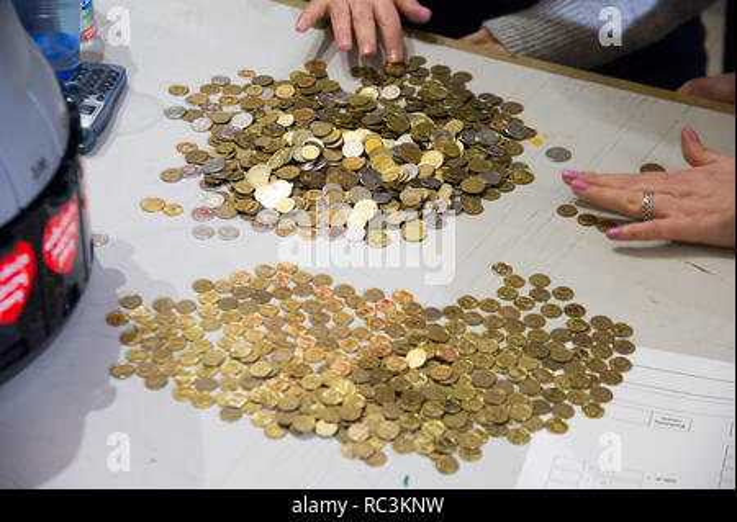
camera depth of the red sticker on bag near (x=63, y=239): 1.12 metres
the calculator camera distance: 1.42 metres
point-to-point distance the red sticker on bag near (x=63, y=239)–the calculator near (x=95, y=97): 0.33 metres
